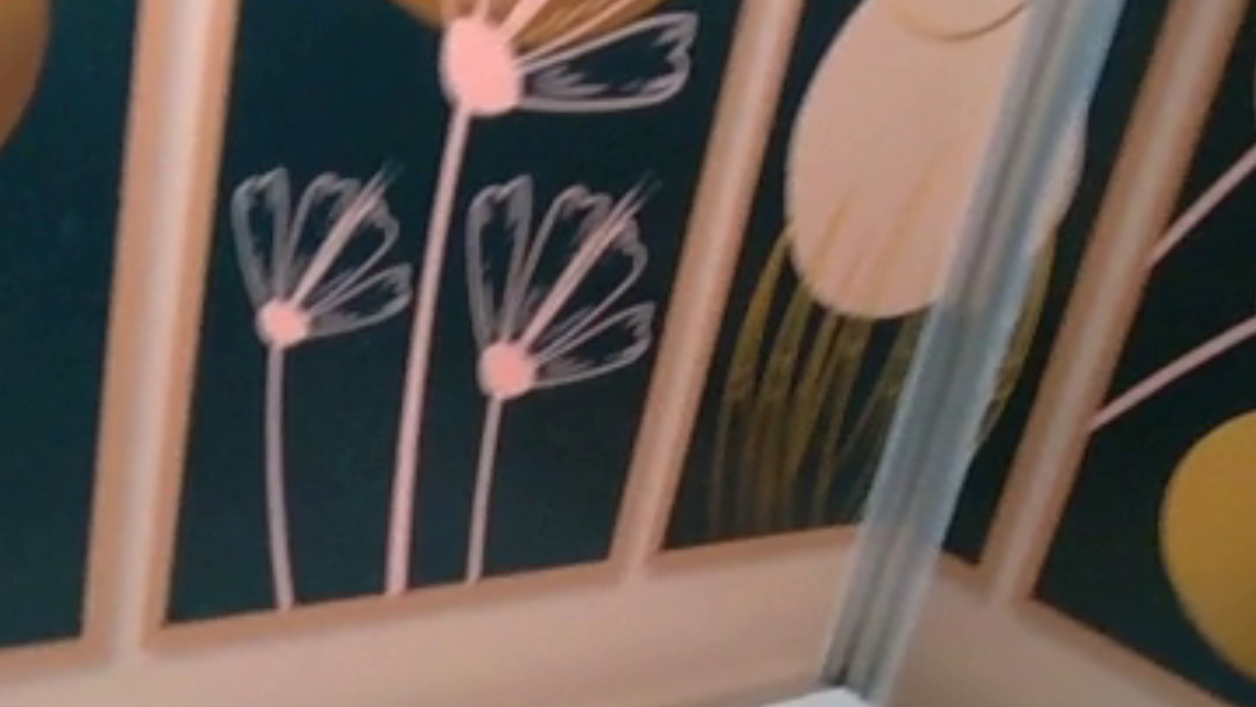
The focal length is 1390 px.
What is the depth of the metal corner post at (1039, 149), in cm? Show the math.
True size ≈ 5.8 cm
Edges: (993, 135), (1080, 163)
Apparent size = √((1080 − 993)² + (163 − 135)²) = 91 px
Distance from the camera = focal length × true size ÷ apparent size = 1390 × 5.8 ÷ 91 = 88.6 cm
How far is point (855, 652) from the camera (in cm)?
106.8
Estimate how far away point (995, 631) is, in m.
0.99
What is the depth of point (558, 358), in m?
0.80
